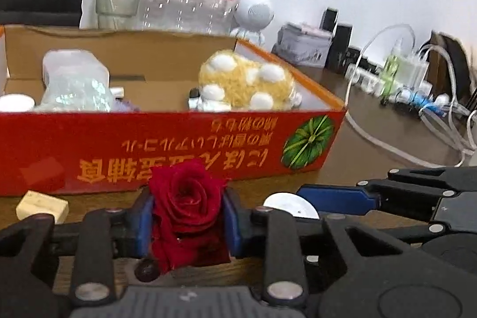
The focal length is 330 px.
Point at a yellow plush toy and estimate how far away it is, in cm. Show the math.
Position in the image: (231, 82)
Edge pixels: (198, 81), (293, 79)
Apparent size = sqrt((293 - 198)^2 + (81 - 79)^2) = 95 px
Actual size: about 9.5 cm
Depth = focal length * actual size / apparent size = 330 * 9.5 / 95 = 33.0 cm
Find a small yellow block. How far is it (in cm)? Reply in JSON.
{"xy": [32, 204], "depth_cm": 19.2}
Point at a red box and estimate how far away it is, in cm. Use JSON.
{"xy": [8, 154], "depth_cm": 18.7}
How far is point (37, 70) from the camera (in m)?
0.38
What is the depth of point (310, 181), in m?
0.29
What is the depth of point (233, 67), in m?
0.32
